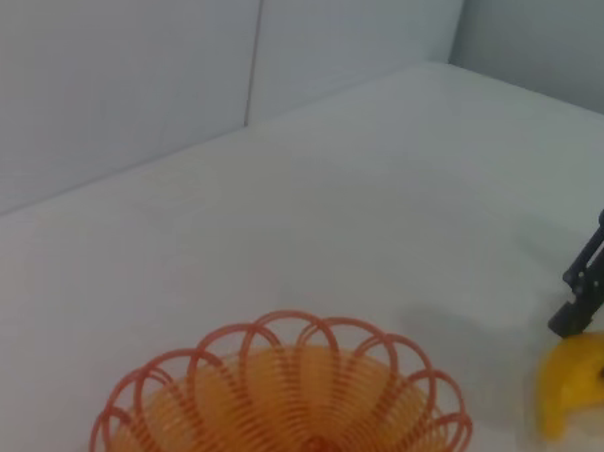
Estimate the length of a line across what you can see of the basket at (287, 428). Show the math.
True span ≈ 15.7 cm
Edges: (99, 418), (468, 418)
Span in the image = 468 − 99 = 369 px
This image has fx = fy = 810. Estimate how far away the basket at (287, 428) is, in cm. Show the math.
Depth = focal length × true span / span in the image = 810 × 15.7 / 369 = 34.5 cm
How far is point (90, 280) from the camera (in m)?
0.505
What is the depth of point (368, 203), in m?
0.626
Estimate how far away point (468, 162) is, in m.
0.711
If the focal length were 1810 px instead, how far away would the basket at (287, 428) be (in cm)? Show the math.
Depth = focal length × true span / span in the image = 1810 × 15.7 / 369 = 77.0 cm
